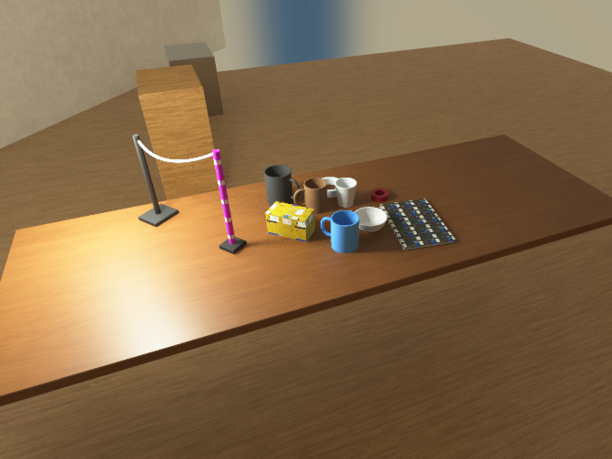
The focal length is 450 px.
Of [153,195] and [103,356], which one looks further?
[153,195]

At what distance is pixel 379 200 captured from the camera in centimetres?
145.3

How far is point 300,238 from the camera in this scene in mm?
1302

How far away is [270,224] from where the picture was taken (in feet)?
4.340

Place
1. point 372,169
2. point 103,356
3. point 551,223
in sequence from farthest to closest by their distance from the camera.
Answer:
point 372,169, point 551,223, point 103,356

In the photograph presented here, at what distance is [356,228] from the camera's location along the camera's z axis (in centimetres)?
121.8

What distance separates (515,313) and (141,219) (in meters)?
1.703

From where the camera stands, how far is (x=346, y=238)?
1220 mm

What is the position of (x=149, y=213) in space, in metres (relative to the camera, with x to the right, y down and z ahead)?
(-0.485, -0.050, 1.438)

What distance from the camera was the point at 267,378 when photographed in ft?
6.154

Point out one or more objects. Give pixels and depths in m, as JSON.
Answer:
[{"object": "box", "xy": [290, 221], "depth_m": 1.282}, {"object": "cup", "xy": [345, 191], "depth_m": 1.397}, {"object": "mug", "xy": [314, 195], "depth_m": 1.377}]

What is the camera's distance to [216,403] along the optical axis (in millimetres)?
1796

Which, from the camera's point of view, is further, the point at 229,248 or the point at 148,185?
the point at 148,185

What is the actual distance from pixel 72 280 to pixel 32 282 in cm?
10.1

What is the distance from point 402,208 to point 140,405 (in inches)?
50.72

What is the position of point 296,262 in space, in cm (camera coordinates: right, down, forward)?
(-2.4, 9.1, 123.0)

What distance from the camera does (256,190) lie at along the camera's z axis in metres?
1.552

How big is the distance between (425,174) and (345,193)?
0.376 m
